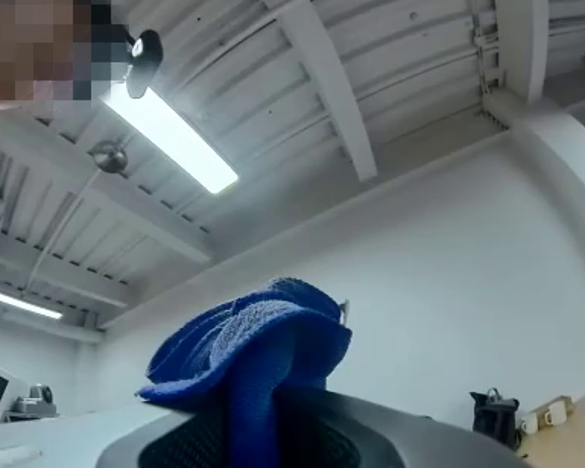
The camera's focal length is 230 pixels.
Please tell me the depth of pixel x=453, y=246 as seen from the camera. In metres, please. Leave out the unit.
1.30

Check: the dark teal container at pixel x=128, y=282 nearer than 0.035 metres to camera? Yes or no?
not in this picture

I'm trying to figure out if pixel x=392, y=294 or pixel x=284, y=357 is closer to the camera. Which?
pixel x=284, y=357

